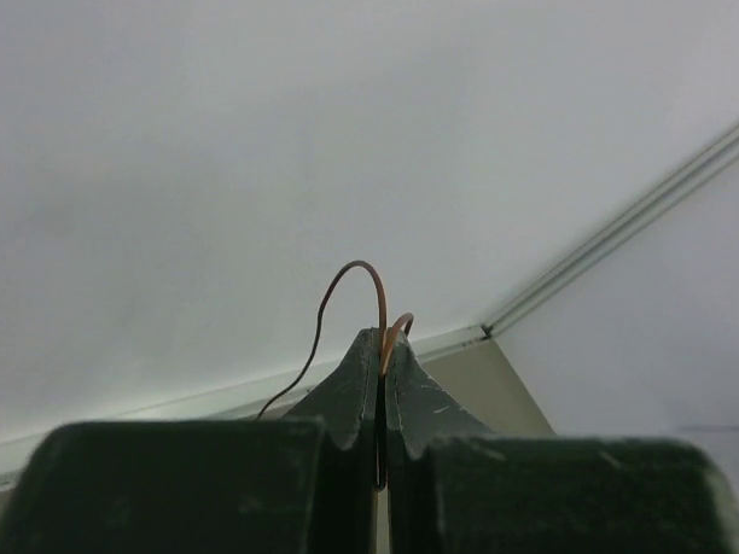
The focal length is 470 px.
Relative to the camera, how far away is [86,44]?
155 millimetres

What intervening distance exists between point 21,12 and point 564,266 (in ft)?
2.453

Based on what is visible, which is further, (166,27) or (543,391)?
(543,391)

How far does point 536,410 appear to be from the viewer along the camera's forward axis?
0.762 meters

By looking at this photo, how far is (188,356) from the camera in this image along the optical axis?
1.230 ft

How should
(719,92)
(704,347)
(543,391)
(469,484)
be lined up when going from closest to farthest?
1. (469,484)
2. (719,92)
3. (704,347)
4. (543,391)

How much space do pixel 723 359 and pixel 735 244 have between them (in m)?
0.158

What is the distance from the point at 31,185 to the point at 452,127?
0.737 feet

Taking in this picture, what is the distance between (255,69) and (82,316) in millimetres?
176

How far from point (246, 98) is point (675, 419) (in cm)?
75.0

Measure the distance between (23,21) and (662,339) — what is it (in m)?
0.782

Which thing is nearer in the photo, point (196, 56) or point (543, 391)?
point (196, 56)

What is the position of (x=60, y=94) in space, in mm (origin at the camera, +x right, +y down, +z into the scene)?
(-107, -63, 164)

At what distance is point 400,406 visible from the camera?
0.280 feet

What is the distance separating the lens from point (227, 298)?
0.333 meters

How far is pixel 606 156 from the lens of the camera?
18.76 inches

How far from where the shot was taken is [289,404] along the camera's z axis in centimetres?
49.3

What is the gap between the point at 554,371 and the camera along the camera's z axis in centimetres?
79.9

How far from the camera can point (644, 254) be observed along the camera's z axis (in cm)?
69.3

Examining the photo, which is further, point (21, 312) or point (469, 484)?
point (21, 312)

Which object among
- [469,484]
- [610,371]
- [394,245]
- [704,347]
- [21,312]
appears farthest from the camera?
[610,371]

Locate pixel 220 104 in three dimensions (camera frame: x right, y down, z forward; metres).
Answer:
(-0.063, -0.073, 0.199)

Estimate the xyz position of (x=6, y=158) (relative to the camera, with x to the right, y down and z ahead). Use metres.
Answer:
(-0.132, -0.043, 0.173)
